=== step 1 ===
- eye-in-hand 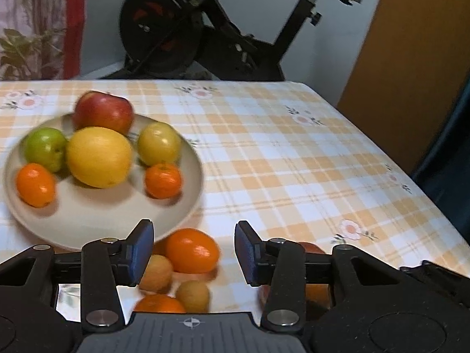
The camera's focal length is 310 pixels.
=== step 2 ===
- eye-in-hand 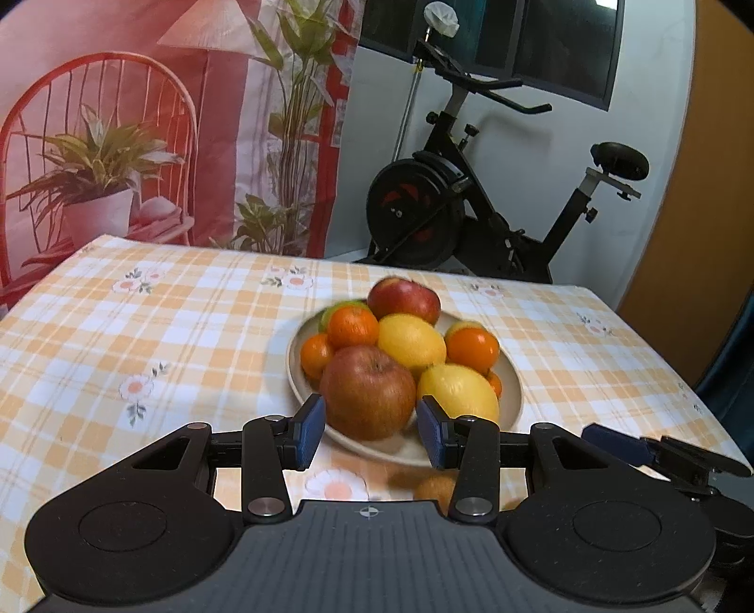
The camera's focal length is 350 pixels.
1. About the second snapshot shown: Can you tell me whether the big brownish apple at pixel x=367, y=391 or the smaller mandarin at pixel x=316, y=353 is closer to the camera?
It looks like the big brownish apple is nearer.
